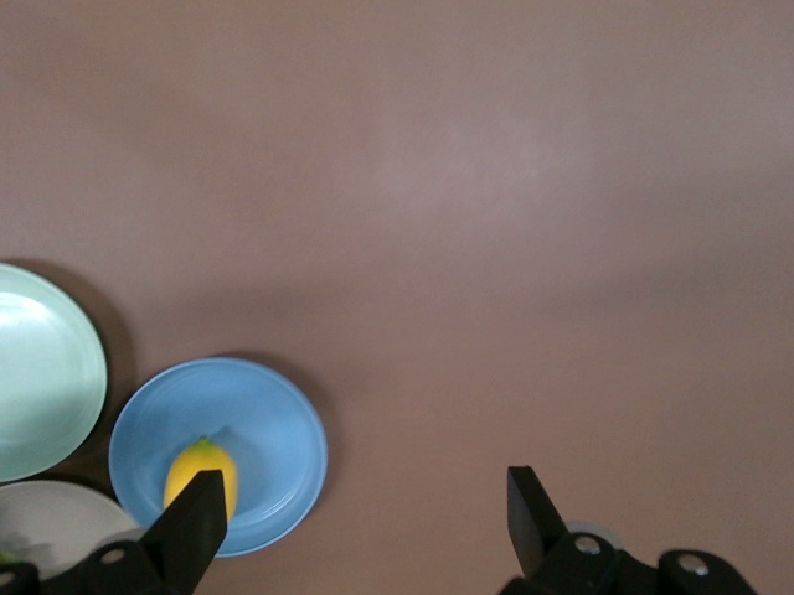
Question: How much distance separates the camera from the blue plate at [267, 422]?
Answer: 46.3 centimeters, roughly.

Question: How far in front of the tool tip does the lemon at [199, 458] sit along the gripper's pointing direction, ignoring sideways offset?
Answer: I'd say 25.4 centimeters.

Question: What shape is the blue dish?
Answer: The blue dish is round.

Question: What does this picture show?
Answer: It shows three dishes at the left of a plain brownish surface, one of them holding a yellow fruit-like object, with black gripper fingers at the bottom edge.

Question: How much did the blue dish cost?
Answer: I can't tell the price of the blue dish from a photo.

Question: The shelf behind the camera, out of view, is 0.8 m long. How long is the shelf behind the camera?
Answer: 0.8 m

